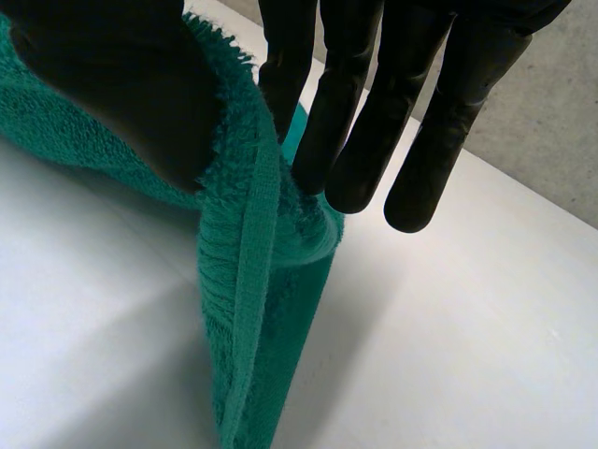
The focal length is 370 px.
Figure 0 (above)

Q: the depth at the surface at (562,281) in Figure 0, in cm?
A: approx. 36.8 cm
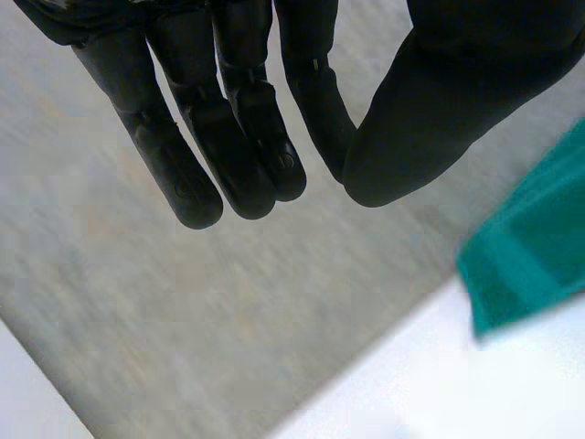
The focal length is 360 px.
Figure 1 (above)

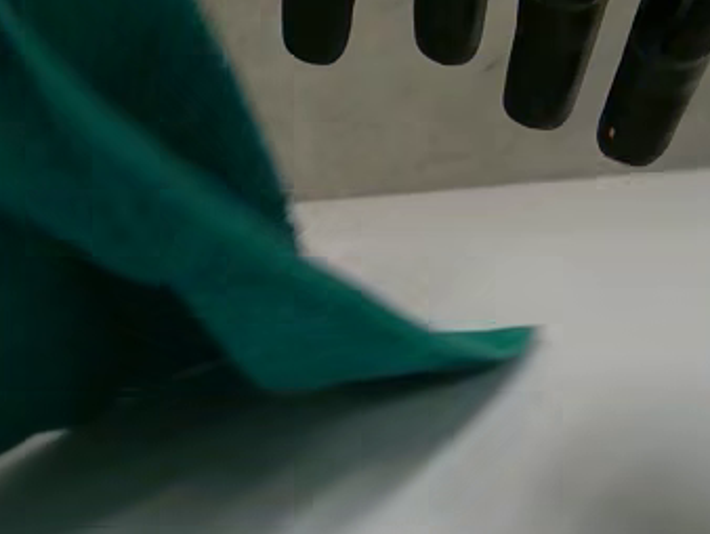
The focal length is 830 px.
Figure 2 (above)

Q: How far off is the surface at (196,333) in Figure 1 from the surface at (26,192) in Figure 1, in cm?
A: approx. 32.0 cm
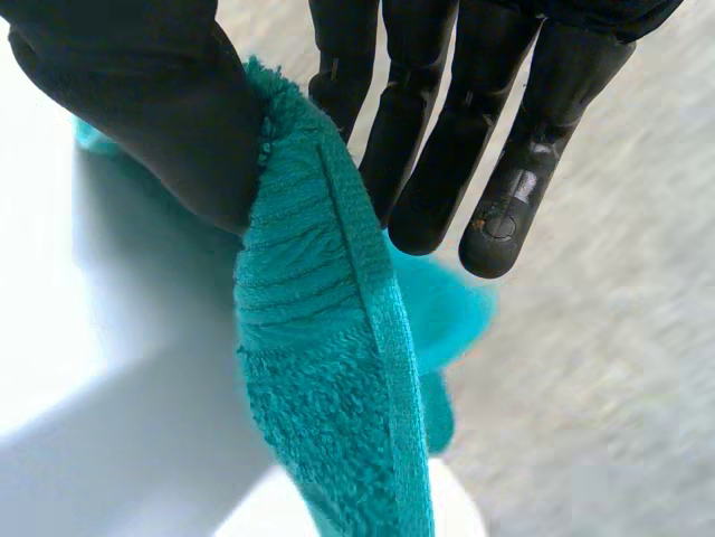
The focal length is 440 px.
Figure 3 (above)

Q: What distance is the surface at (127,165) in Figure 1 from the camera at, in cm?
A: approx. 53.4 cm
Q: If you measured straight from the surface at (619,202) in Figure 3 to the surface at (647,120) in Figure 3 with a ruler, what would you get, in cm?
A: approx. 9.4 cm
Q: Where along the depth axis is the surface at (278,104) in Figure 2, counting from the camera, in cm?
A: approx. 83.3 cm
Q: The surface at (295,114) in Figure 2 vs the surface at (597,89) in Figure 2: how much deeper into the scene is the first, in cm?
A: approx. 17.4 cm
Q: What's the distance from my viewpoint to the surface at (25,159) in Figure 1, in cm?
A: approx. 51.5 cm
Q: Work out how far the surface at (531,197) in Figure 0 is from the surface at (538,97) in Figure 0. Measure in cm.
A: approx. 14.3 cm
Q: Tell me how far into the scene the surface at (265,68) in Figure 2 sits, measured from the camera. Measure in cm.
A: approx. 82.7 cm
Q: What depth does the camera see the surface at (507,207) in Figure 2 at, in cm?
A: approx. 63.7 cm
